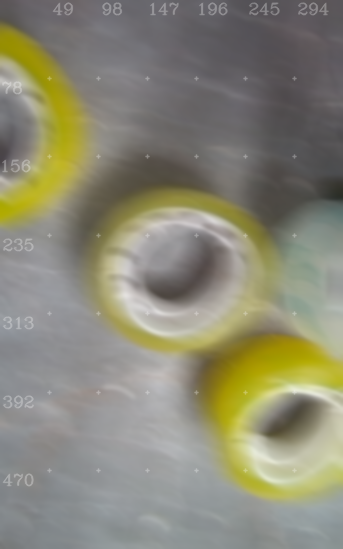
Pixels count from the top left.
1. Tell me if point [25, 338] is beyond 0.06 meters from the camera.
yes
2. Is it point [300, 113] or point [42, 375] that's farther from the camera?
point [42, 375]
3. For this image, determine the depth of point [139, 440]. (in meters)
0.13 meters
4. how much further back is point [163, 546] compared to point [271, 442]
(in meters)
0.02 meters
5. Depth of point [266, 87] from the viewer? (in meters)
0.09 meters
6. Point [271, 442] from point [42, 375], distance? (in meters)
0.08 meters
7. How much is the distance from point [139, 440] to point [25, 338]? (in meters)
0.05 meters
